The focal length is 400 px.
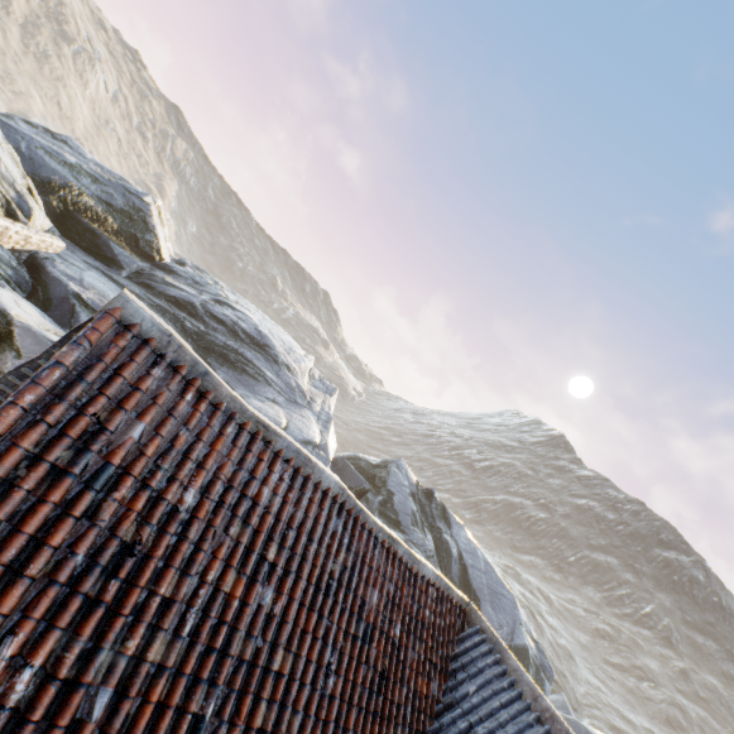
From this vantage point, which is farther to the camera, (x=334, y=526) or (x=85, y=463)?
(x=334, y=526)

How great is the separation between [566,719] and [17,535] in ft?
94.8

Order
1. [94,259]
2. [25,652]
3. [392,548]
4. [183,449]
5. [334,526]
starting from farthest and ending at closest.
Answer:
[94,259], [392,548], [334,526], [183,449], [25,652]

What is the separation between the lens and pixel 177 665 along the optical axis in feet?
11.0

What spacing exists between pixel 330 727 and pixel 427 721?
227 centimetres

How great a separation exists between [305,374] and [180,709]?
2115 cm

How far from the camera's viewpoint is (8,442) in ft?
9.37

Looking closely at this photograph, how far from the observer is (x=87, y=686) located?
9.27ft

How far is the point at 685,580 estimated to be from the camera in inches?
3025

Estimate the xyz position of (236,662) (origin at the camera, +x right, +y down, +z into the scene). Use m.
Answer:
(-1.21, 2.76, 3.74)

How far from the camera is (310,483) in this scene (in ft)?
16.6

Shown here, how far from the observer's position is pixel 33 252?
15.0 metres

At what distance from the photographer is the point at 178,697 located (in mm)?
3252

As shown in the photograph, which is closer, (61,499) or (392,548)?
(61,499)

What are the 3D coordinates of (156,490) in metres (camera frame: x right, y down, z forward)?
(-1.85, 1.10, 3.59)

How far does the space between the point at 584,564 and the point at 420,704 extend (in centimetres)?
8714

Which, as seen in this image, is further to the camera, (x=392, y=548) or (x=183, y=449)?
(x=392, y=548)

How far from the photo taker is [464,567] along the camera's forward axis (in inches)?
837

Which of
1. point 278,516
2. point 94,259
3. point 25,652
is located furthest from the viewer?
point 94,259

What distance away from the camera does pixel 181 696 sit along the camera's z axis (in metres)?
3.31

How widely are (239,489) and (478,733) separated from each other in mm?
5245

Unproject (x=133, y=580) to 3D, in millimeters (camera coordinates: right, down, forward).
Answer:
(-1862, 1710, 3242)

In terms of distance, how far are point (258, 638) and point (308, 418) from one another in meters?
17.1
